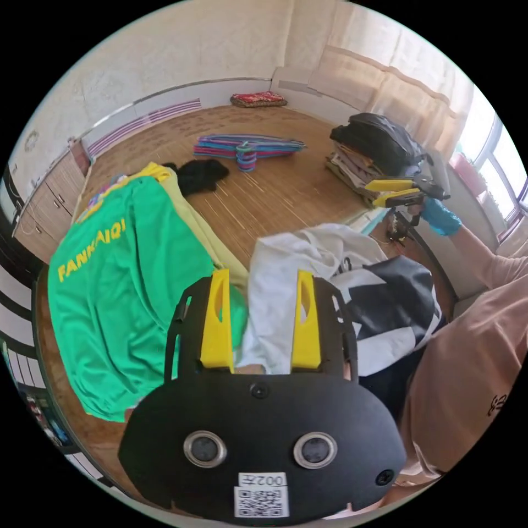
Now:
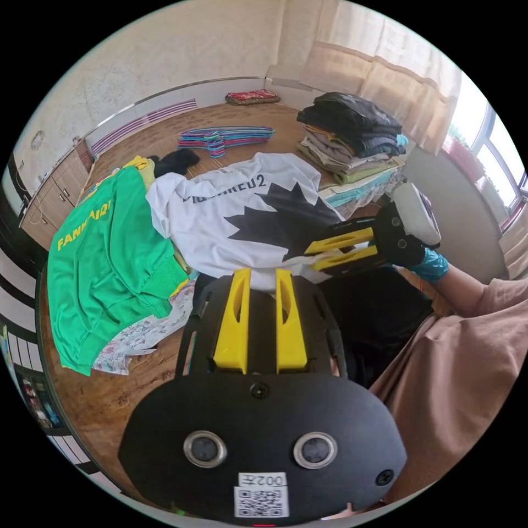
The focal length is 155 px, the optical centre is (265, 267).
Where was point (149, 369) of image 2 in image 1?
hidden
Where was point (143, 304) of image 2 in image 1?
hidden
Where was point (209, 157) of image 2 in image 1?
[238, 170]
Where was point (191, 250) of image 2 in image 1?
[269, 301]
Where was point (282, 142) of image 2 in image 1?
[308, 157]
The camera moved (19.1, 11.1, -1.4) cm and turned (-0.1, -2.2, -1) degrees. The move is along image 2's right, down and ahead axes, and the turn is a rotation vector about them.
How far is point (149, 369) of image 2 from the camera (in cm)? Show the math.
Match in image 1: hidden, so can't triangulate
Depth by eye ≈ 75.7 cm
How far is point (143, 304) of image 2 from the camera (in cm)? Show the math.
Match in image 1: hidden, so can't triangulate
Depth by eye ≈ 32.9 cm
